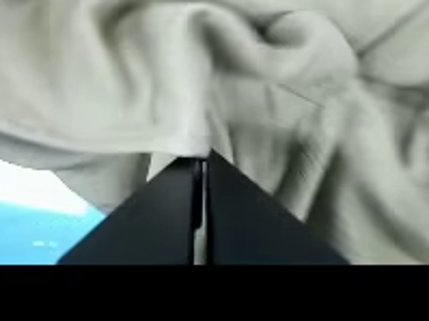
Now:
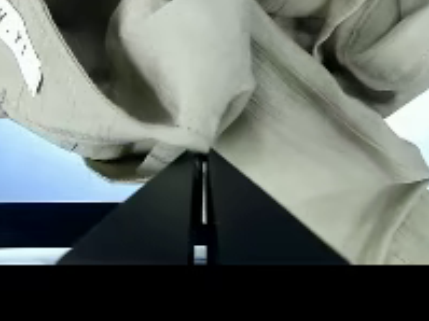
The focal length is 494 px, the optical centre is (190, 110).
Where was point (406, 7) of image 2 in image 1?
out of view
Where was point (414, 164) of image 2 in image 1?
out of view
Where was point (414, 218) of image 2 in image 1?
out of view
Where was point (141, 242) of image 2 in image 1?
on the gripper
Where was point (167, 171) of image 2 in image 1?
on the gripper
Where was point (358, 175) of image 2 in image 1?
out of view
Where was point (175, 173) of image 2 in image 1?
on the gripper
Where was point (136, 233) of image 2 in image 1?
on the gripper
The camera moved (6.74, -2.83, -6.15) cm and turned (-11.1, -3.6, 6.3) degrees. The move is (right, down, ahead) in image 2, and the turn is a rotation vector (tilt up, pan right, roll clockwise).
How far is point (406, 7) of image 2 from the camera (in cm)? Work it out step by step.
In image 1: out of view, so can't triangulate
Depth ≈ 29.1 cm
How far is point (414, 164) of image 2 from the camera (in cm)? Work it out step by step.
In image 1: out of view, so can't triangulate
Depth ≈ 29.9 cm
